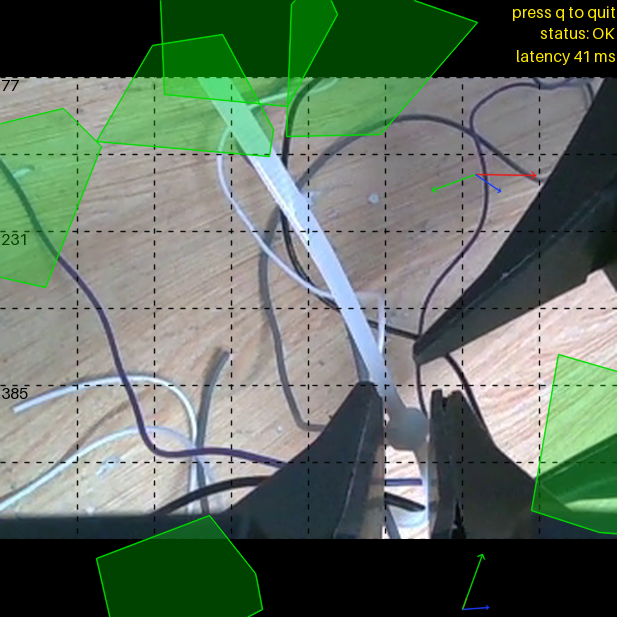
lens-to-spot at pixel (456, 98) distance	35.1 cm
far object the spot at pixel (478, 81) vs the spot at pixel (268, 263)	The spot at pixel (478, 81)
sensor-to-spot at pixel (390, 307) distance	31.6 cm
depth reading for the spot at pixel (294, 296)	29.9 cm
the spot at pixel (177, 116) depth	29.4 cm
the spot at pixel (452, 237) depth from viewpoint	33.6 cm
